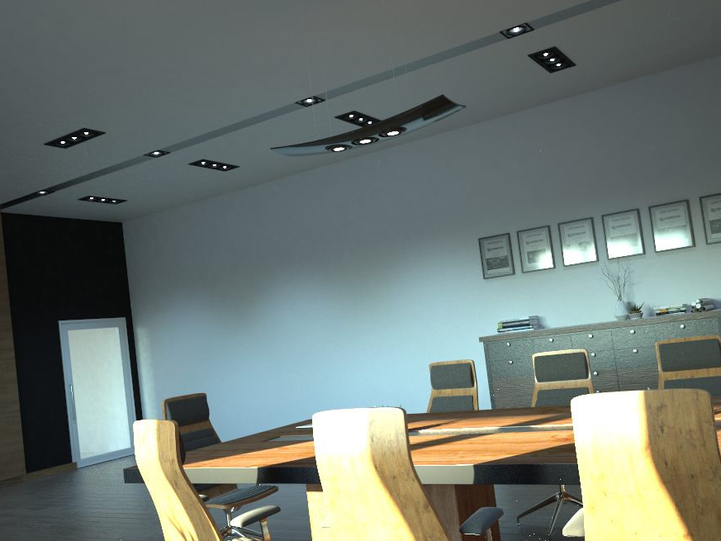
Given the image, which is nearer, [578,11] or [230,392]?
[578,11]

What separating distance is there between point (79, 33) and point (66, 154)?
3.05m

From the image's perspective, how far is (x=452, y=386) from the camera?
5448 mm

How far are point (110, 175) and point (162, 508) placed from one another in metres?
6.42

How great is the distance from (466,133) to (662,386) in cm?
471

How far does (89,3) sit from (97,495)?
547cm

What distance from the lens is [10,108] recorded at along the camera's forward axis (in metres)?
6.43

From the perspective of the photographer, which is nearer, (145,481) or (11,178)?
(145,481)

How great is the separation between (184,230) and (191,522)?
27.6 ft

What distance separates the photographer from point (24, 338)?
1021cm

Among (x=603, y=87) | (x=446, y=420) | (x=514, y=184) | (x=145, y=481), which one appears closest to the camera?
(x=145, y=481)

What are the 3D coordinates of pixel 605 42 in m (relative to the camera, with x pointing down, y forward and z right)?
(-2.02, 6.57, 2.18)

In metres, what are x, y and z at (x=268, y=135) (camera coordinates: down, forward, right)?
(-1.49, 8.12, -1.02)

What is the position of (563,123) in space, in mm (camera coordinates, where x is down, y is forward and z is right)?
(-1615, 8106, 2236)

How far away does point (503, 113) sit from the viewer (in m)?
8.39

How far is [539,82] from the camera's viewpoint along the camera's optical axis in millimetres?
7436

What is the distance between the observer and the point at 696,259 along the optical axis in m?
7.35

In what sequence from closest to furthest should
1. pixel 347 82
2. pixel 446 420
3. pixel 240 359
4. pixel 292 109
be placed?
pixel 446 420, pixel 347 82, pixel 292 109, pixel 240 359

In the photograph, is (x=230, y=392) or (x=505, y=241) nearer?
(x=505, y=241)

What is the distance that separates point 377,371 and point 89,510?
3765 mm

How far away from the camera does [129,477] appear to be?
13.5 ft

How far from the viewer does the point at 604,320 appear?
782 cm

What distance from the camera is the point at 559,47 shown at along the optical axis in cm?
655
